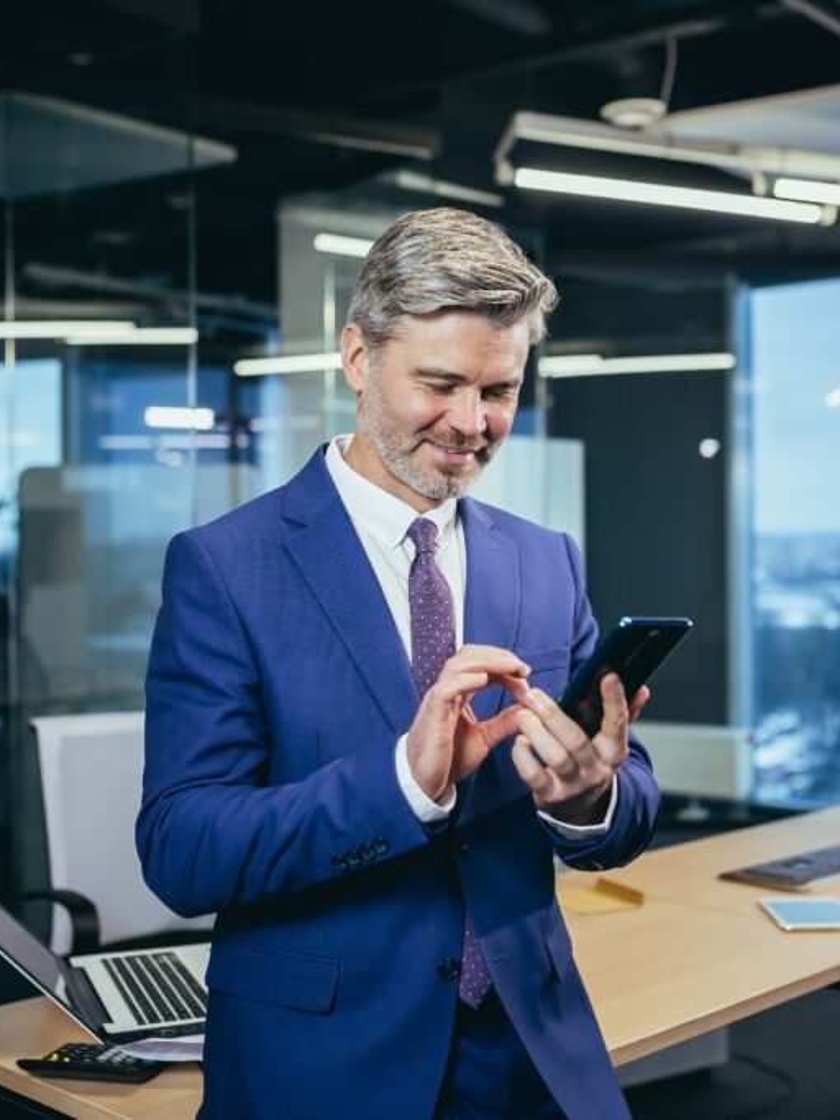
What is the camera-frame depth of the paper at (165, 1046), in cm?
184.5
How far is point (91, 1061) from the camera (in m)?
1.803
